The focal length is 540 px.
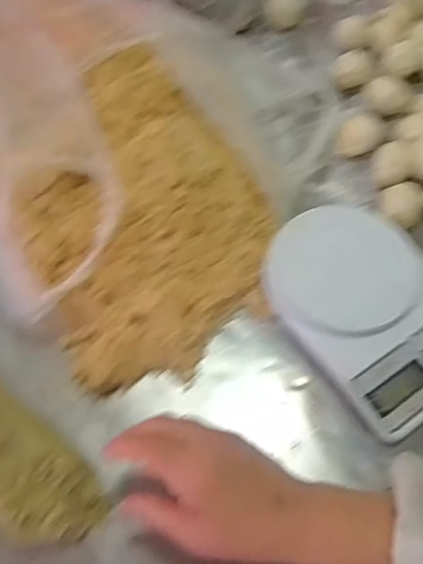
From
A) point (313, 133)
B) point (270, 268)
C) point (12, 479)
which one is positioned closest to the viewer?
point (12, 479)

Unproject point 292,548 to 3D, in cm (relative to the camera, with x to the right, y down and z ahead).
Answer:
(5.3, 17.2, 33.5)

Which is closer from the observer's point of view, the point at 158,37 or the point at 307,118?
the point at 158,37

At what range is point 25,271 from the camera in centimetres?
48.2

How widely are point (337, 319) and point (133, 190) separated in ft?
0.704

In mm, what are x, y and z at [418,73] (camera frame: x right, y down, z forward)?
(257, -254, 669)

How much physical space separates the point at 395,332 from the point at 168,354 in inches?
7.93

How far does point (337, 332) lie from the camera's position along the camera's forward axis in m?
0.468

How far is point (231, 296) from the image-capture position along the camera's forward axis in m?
0.495

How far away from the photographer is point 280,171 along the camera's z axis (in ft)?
1.962

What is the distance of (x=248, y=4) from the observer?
27.08 inches

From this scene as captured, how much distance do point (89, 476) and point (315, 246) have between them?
277 mm

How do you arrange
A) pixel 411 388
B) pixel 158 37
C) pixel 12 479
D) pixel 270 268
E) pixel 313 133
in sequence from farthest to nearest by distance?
pixel 313 133, pixel 158 37, pixel 270 268, pixel 411 388, pixel 12 479

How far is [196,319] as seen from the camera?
0.480m

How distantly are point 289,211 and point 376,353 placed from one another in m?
0.196

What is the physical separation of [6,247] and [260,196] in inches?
9.53

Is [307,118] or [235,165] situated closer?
[235,165]

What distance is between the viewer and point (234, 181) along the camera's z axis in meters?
0.524

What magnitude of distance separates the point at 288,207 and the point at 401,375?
0.222m

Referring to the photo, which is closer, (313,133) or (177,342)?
(177,342)

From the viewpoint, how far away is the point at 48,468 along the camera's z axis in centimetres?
39.9

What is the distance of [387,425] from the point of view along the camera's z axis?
1.442 feet

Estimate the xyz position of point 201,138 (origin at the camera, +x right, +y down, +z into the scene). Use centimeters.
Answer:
(-0.8, -13.6, 52.7)
